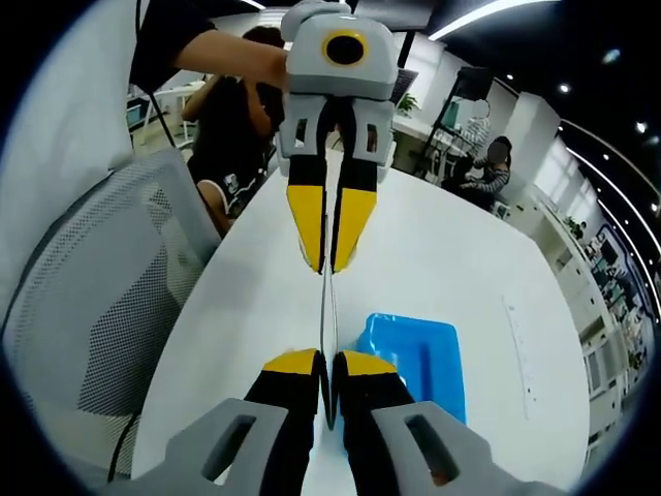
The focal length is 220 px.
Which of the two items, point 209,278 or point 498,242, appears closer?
point 209,278

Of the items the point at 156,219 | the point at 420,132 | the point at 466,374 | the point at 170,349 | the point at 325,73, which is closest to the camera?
the point at 325,73

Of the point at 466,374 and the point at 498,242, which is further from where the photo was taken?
the point at 498,242

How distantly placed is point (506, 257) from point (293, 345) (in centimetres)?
64.4

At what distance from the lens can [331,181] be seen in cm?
49.0

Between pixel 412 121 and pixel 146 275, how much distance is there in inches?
115.38

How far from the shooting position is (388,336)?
0.786ft

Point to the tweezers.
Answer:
[326,300]

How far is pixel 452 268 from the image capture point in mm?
395

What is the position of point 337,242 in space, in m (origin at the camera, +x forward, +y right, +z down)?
(0.116, 0.003, -0.005)

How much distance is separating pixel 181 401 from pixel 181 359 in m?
0.049

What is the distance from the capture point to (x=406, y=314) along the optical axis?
11.49 inches

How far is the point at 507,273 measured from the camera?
0.451 metres

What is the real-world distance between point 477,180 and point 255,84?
6.551ft

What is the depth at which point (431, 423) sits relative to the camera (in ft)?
0.146

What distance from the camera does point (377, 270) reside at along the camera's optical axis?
0.337 meters

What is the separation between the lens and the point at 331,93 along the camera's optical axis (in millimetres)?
128

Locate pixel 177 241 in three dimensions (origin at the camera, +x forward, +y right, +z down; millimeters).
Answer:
(241, -210, -14)
